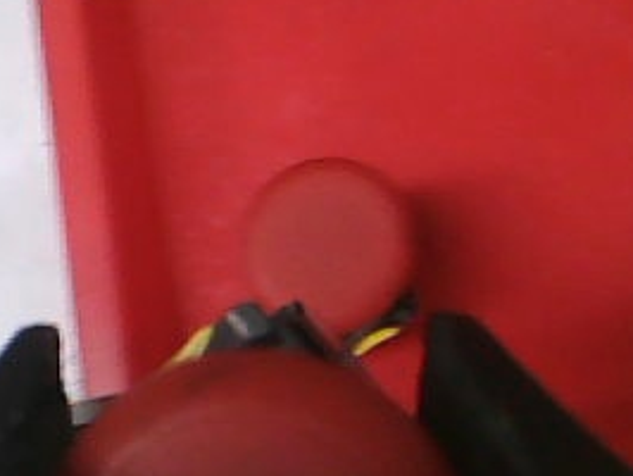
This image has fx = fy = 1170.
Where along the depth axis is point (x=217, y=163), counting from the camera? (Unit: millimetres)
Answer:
336 mm from the camera.
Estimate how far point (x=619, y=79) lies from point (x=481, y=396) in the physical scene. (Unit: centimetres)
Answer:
Around 25.4 cm.
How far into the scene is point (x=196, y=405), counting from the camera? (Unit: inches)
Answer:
Its depth is about 3.8 in.
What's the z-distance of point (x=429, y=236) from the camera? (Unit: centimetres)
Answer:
About 33.0 cm from the camera.
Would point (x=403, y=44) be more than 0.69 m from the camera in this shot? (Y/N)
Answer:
N
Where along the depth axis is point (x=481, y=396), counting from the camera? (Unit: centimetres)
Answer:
It's 9.8 cm away.
